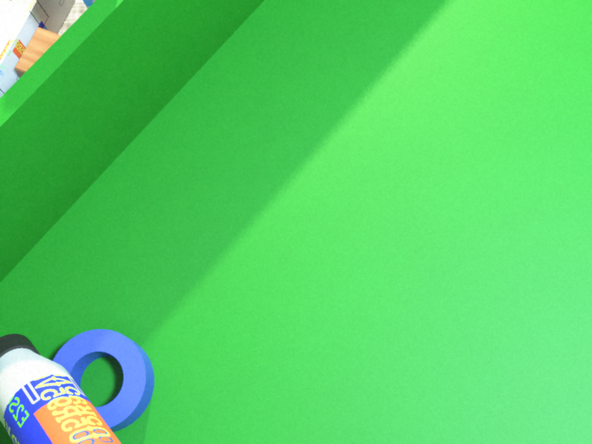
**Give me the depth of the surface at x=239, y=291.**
52.7 centimetres

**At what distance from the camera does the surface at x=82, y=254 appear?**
54.3 centimetres

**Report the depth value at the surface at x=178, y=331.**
52.3 centimetres

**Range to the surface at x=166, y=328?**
52.4 centimetres

